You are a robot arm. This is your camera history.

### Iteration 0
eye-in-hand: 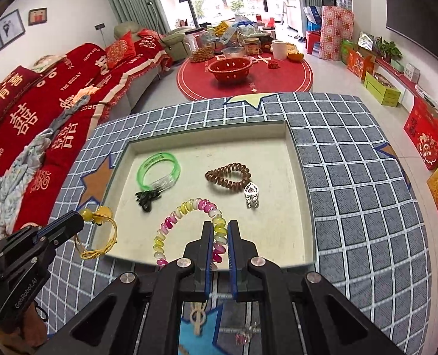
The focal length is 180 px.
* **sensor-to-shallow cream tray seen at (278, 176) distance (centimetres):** 25.0
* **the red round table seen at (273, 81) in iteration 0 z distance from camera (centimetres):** 63.3

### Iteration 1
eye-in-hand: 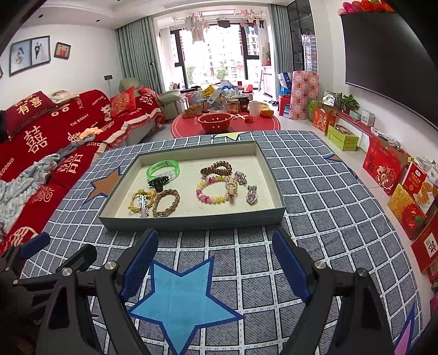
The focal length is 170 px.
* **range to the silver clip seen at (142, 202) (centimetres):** 27.6
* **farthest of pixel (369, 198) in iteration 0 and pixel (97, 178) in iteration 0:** pixel (97, 178) in iteration 0
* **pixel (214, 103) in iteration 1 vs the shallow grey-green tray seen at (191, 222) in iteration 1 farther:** pixel (214, 103) in iteration 1
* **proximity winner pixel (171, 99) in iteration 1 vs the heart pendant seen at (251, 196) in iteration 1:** heart pendant seen at (251, 196) in iteration 1
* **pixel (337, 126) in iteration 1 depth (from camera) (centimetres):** 152.2
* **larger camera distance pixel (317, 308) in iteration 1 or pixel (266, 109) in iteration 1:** pixel (266, 109) in iteration 1
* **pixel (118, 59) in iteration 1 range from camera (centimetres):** 227.1
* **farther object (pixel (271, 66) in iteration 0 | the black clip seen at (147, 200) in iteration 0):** pixel (271, 66) in iteration 0
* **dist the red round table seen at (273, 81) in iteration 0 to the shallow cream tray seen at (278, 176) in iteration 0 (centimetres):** 55.6
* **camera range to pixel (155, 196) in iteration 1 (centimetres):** 30.1
